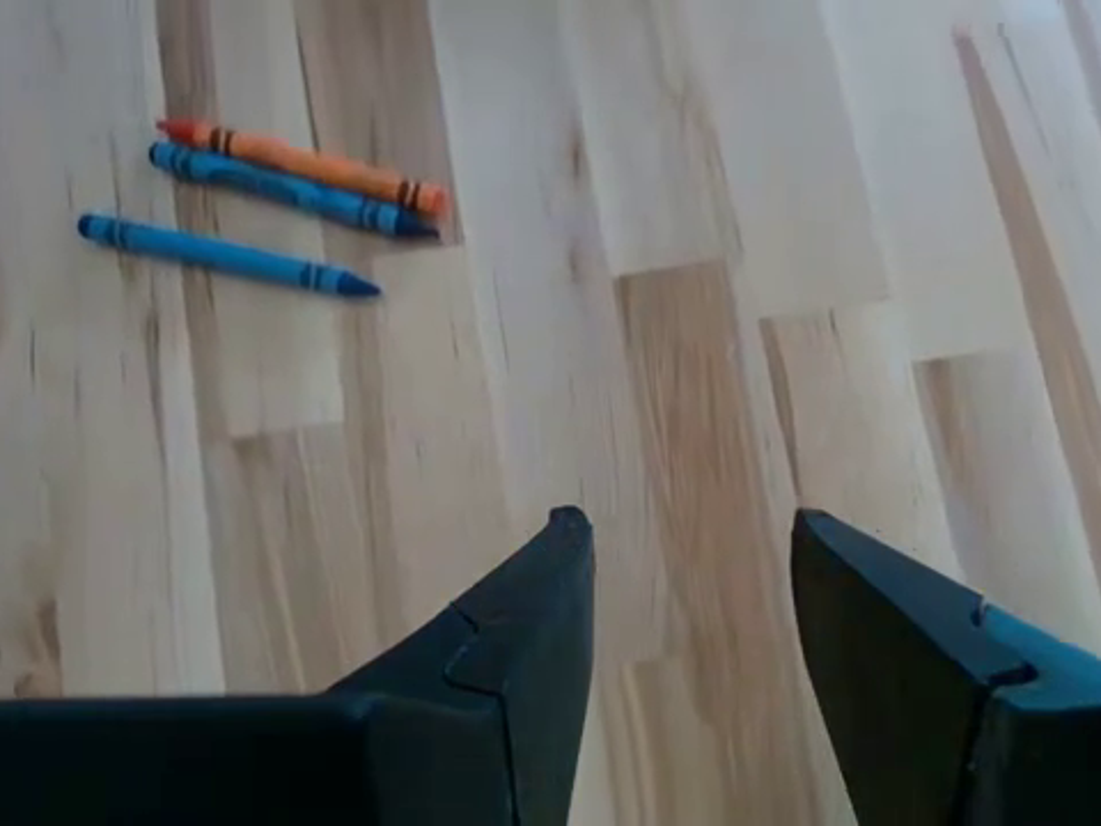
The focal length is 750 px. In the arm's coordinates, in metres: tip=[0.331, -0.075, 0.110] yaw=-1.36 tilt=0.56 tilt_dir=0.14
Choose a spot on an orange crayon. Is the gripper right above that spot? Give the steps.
Orange crayon: pixel (377, 182)
Going straight down, the gripper lands at: (651, 551)
Error right in the image ≈ -0.086 m
Error up in the image ≈ 0.114 m
Image right, in the arm's axes = (cos(yaw), sin(yaw)) = (cos(-1.36), sin(-1.36)) = (0.209, -0.978)
Image up, in the arm's axes = (-sin(yaw), cos(yaw)) = (0.978, 0.209)
Move = error right × image right + error up × image up = -0.086 × (0.209, -0.978) + 0.114 × (0.978, 0.209) = (0.094, 0.108) m
Target = tip + move = (0.331, -0.075) + (0.094, 0.108) = (0.425, 0.033) m
Distance to move = √(0.094² + 0.108²) = 0.143 m
Lined up (within 0.02 m)? 0.143 ≥ 0.02, so no
